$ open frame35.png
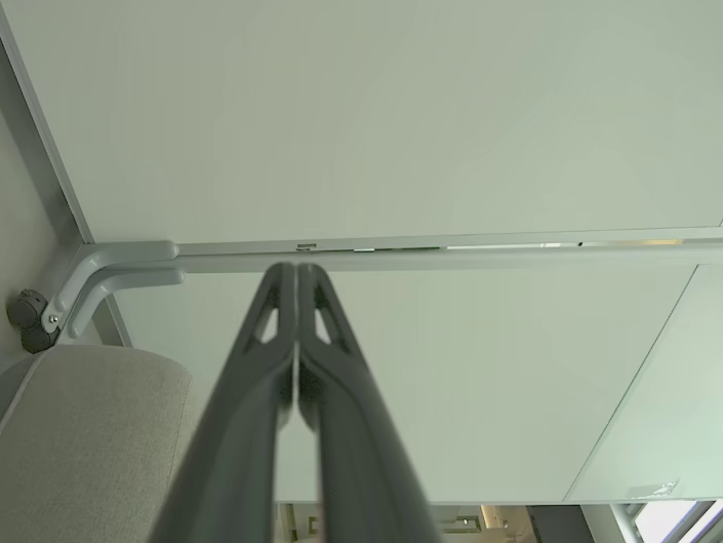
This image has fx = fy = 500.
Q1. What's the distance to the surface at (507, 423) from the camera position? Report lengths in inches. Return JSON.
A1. {"result_in": 52.7}

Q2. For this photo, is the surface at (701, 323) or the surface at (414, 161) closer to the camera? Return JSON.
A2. {"result": "surface at (414, 161)"}

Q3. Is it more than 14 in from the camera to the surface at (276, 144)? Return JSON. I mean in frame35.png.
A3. {"result": true}

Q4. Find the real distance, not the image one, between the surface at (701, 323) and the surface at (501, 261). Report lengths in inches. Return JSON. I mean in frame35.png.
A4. {"result_in": 18.7}

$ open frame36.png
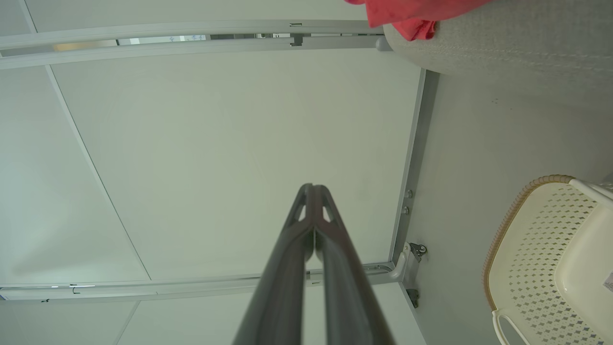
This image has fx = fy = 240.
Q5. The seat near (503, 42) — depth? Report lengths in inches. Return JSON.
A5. {"result_in": 7.2}

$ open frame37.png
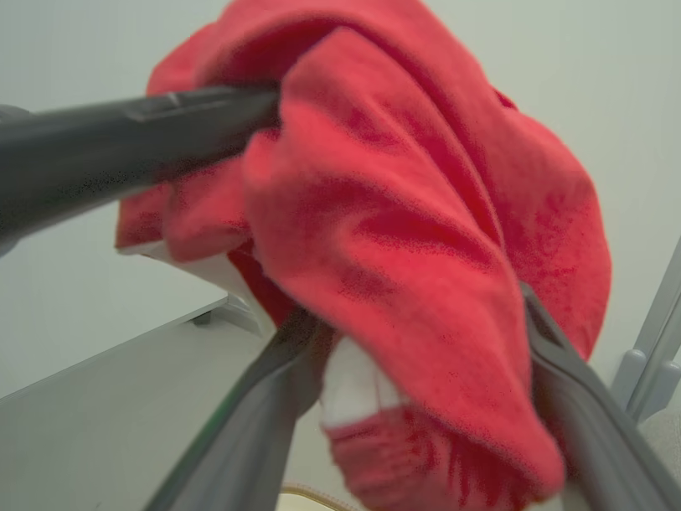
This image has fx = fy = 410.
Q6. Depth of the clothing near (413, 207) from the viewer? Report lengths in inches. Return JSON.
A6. {"result_in": 2.9}

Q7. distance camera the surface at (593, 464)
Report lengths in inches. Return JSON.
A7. {"result_in": 2.2}

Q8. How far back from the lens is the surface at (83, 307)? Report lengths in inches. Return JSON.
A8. {"result_in": 31.3}

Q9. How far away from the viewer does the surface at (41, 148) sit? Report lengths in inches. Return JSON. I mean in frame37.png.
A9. {"result_in": 3.2}

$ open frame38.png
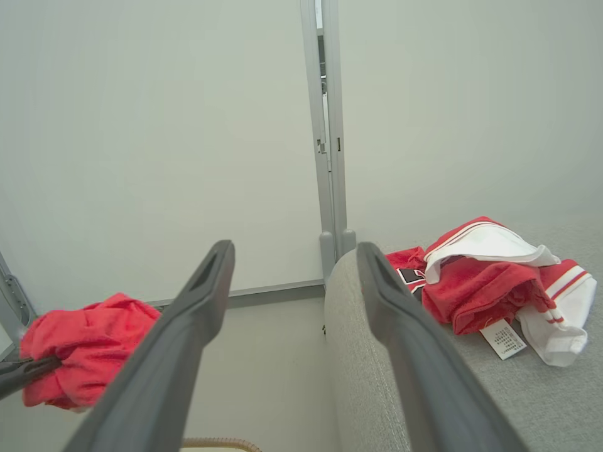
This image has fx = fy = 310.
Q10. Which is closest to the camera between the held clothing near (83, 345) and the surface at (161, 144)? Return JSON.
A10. {"result": "held clothing near (83, 345)"}

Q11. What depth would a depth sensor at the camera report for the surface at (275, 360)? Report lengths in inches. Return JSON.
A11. {"result_in": 30.6}

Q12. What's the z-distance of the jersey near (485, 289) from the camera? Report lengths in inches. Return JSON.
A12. {"result_in": 10.9}

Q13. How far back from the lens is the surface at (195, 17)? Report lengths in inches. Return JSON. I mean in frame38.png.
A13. {"result_in": 26.4}

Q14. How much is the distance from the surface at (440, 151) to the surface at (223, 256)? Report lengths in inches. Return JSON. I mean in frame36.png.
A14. {"result_in": 38.6}

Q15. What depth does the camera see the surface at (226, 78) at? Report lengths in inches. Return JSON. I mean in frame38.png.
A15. {"result_in": 28.5}

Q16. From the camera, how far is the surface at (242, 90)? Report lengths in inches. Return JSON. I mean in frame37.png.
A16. {"result_in": 3.7}

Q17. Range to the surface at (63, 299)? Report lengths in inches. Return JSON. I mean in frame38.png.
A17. {"result_in": 35.7}

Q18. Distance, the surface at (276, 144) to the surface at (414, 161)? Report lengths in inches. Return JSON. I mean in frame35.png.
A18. {"result_in": 8.7}

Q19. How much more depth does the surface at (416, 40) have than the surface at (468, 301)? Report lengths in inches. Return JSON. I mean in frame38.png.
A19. {"result_in": 17.3}

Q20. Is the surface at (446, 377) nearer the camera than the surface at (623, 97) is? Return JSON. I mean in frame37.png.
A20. {"result": true}

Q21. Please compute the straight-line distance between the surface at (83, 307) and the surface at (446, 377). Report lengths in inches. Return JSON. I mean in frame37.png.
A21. {"result_in": 34.4}

